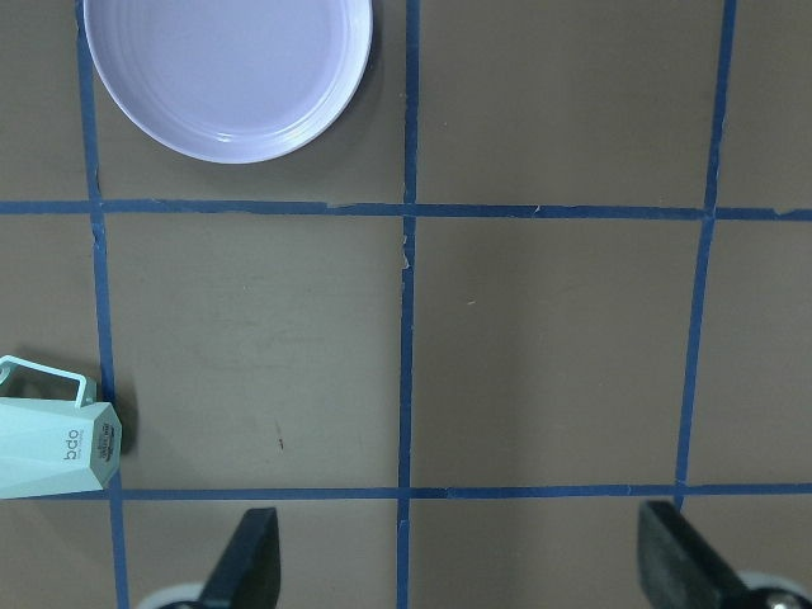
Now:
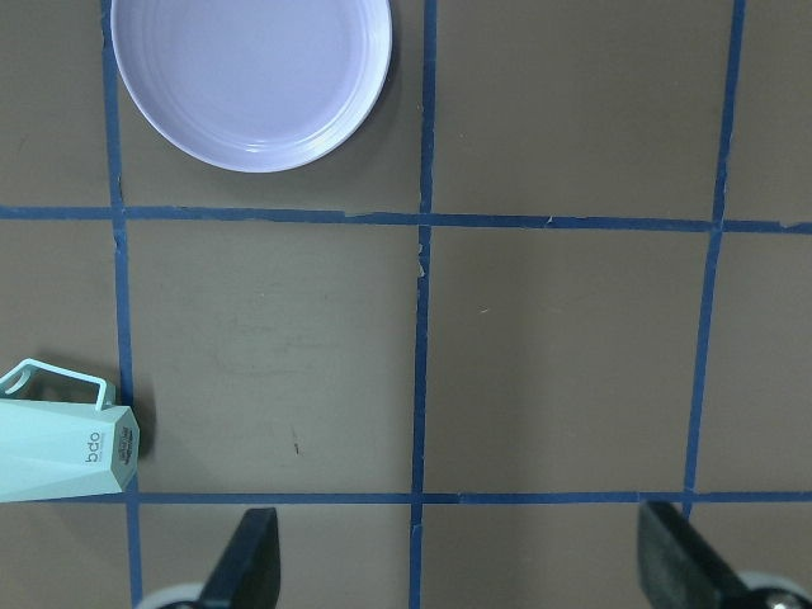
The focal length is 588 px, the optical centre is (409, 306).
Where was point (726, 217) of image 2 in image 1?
[718, 205]
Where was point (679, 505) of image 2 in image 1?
[672, 500]
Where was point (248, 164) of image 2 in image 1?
[226, 155]
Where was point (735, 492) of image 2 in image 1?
[728, 486]
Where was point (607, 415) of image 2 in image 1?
[597, 408]
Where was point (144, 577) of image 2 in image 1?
[129, 576]
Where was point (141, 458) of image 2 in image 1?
[123, 455]
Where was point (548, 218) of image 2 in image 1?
[536, 207]
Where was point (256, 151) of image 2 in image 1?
[235, 142]
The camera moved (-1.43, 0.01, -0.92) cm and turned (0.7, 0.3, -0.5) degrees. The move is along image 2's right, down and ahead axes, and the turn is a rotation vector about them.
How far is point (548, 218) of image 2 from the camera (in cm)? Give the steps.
Same point in image 1: (536, 207)
Lens distortion: small
Without the rotation = (536, 207) rotated by (-0.7, -0.3, 0.5) degrees = (533, 216)
Disparity in x = 533 − 548 = -15 px
Pixels from centre = 533 − 409 = 124 px
Depth = (focal length × move right − pixels from centre × move ahead) / disparity = (588 × (-1.43) − 124 × (-0.92)) / (-15) = (-840.84 − (-114.08)) / (-15) = -726.76 / (-15) = 48.5 cm
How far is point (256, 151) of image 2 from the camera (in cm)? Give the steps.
Same point in image 1: (235, 142)
Lens distortion: small
Without the rotation = (235, 142) rotated by (-0.7, -0.3, 0.5) degrees = (234, 148)
Disparity in x = 234 − 256 = -22 px
Pixels from centre = 234 − 409 = -175 px
Depth = (focal length × move right − pixels from centre × move ahead) / disparity = (588 × (-1.43) − (-175) × (-0.92)) / (-22) = (-840.84 − 161) / (-22) = -1001.84 / (-22) = 45.5 cm
